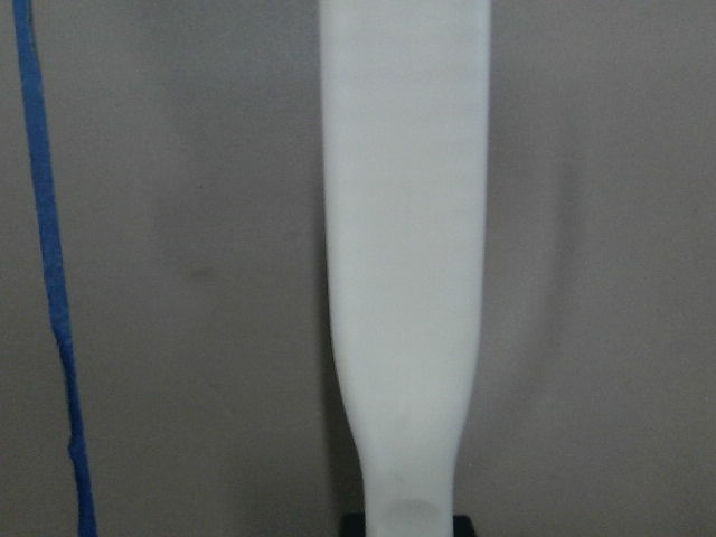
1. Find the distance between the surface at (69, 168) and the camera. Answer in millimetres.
approximately 244 millimetres
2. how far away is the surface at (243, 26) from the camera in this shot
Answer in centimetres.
approximately 23.5 centimetres
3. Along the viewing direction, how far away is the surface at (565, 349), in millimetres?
approximately 262 millimetres
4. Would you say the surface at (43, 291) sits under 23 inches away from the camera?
yes
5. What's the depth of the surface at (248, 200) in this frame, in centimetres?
approximately 24.7 centimetres
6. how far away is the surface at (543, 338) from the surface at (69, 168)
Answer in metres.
approximately 0.244 metres
